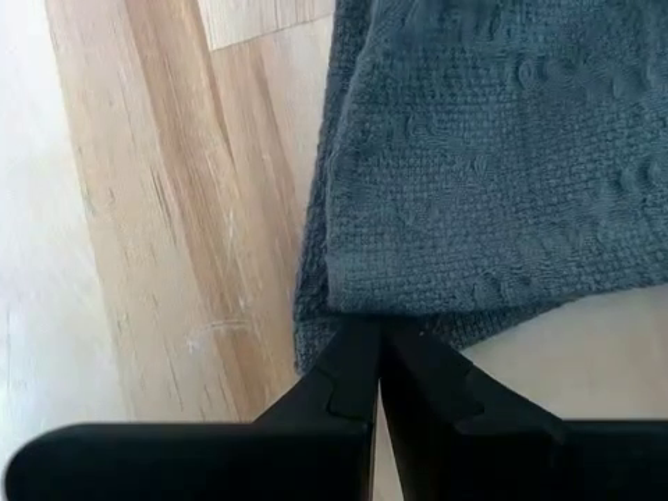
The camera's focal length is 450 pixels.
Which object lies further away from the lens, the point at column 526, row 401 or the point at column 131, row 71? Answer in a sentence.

Measured from the camera, the farther of the point at column 526, row 401 and the point at column 131, row 71 is the point at column 131, row 71.

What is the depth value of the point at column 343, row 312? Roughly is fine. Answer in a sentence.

The distance from the camera to the point at column 343, row 312 is 10 centimetres.

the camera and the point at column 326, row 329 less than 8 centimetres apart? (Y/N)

N

